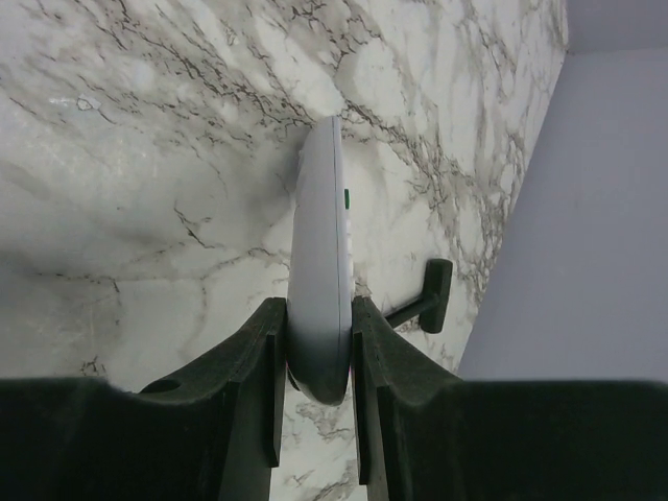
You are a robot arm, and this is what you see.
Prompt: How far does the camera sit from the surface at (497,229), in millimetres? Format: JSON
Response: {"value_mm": 553}

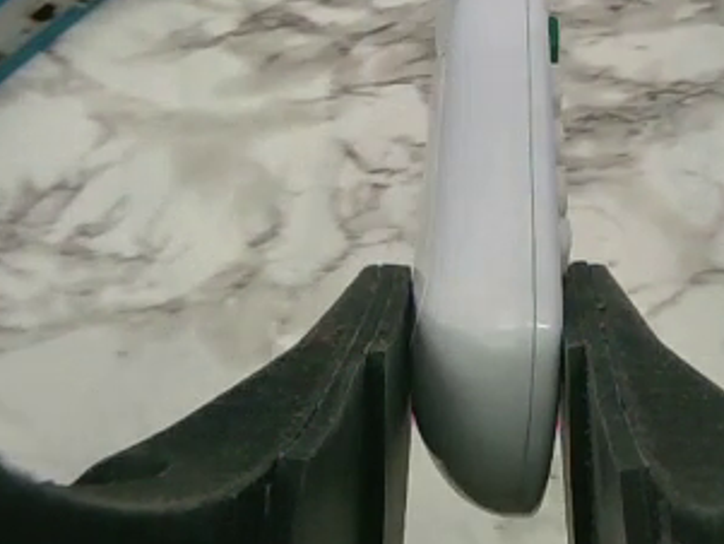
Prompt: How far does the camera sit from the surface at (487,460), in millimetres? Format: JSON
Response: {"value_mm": 125}

